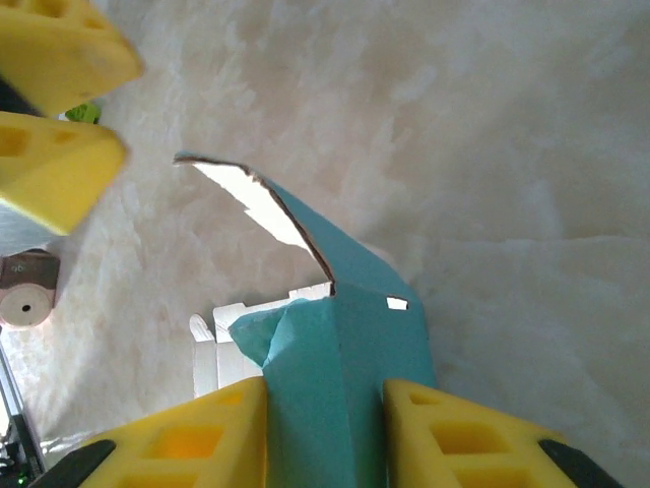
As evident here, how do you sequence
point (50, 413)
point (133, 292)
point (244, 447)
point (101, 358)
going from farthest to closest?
1. point (50, 413)
2. point (101, 358)
3. point (133, 292)
4. point (244, 447)

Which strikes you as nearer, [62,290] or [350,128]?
[350,128]

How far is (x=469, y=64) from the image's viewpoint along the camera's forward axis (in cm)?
18.8

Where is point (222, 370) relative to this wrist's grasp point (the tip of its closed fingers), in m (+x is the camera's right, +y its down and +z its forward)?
(-0.072, 0.049, 0.183)

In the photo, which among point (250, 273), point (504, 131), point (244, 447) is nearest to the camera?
point (244, 447)

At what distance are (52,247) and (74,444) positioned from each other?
9.38 inches

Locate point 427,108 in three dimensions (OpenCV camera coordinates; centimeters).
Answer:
(5.1, -7.0, 19.9)

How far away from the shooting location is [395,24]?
0.215 metres

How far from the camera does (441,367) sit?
184mm

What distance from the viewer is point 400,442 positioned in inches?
2.84

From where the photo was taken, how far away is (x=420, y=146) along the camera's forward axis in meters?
0.200

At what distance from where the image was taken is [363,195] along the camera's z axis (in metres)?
0.218

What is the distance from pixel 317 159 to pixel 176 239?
153mm

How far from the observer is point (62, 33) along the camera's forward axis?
0.433 ft

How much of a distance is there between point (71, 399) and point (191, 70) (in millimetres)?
359

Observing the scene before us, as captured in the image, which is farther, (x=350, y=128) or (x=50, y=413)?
(x=50, y=413)

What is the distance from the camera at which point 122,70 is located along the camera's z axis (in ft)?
0.485

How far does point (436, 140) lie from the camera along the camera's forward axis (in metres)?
0.195

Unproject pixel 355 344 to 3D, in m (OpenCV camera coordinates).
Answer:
(0.006, 0.020, 0.082)

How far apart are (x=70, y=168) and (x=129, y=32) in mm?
382

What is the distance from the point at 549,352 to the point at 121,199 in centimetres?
38.5

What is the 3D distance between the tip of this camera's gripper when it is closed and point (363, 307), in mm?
23

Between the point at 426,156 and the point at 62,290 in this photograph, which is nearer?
the point at 426,156

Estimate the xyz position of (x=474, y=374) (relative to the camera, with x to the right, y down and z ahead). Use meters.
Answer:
(0.066, 0.055, 0.174)

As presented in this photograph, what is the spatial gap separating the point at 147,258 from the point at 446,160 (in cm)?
27.3

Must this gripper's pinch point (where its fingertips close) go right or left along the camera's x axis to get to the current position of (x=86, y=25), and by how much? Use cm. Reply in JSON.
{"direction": "left", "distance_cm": 8.3}

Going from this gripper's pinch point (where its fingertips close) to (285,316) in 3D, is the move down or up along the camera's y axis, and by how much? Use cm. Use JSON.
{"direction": "up", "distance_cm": 2.1}
